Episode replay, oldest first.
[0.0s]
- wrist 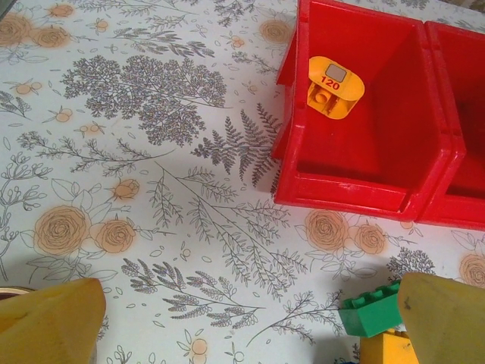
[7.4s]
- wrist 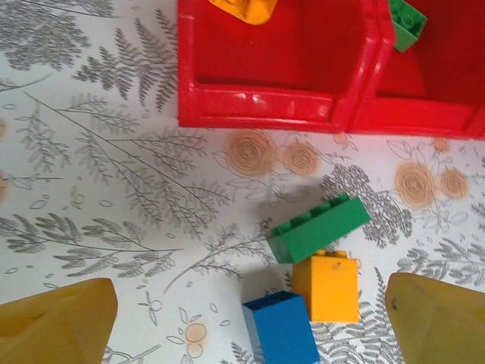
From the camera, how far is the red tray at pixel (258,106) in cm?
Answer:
19.4cm
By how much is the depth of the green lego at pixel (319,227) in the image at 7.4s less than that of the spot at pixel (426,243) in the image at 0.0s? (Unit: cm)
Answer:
8.0cm
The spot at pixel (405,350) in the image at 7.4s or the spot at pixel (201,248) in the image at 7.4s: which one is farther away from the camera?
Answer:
The spot at pixel (201,248) in the image at 7.4s
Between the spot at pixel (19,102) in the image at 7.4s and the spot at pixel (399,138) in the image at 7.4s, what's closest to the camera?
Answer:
The spot at pixel (19,102) in the image at 7.4s
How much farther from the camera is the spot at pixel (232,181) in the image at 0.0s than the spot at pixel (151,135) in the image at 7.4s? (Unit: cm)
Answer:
5.2cm
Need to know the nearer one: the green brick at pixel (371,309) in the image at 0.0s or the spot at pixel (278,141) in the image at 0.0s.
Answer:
The green brick at pixel (371,309) in the image at 0.0s
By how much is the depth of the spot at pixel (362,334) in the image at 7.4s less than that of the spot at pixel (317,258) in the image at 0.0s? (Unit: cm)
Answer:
3.9cm
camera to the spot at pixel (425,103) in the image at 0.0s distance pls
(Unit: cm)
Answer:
23.8cm
